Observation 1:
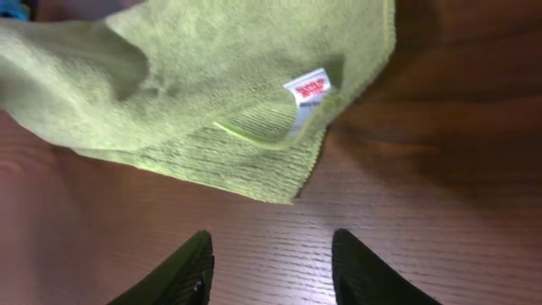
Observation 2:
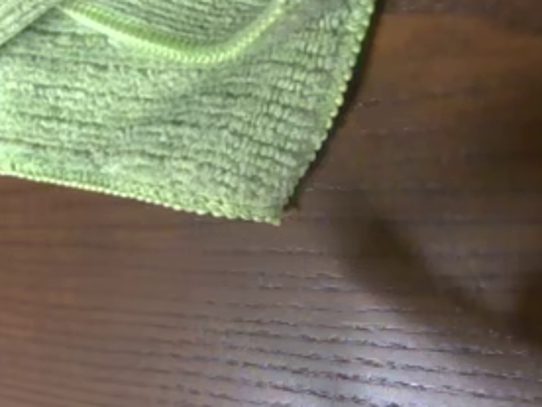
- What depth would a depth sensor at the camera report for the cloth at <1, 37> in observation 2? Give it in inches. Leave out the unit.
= 5.9
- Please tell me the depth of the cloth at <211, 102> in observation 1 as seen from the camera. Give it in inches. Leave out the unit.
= 6.4
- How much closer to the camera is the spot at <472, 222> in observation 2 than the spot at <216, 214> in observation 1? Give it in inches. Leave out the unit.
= 2.8
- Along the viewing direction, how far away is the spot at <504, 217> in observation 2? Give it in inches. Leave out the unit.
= 4.5
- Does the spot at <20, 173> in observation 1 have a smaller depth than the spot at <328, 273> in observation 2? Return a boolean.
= False
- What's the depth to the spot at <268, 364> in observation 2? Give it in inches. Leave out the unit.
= 5.4
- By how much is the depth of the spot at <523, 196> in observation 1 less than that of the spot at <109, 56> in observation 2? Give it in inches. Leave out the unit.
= 1.7
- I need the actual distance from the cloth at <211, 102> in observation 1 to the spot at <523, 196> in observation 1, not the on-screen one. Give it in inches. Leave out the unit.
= 6.0
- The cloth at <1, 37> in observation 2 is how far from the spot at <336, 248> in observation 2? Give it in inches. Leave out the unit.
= 3.7
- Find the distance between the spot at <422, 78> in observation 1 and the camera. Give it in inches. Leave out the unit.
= 5.0
